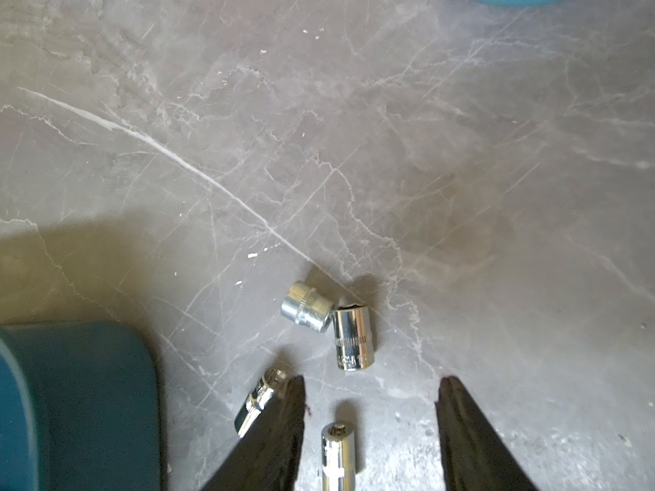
required end effector move to reach the socket at pixel [338, 458] (millimetres) = 11 to the left, 70 down and 20 forward
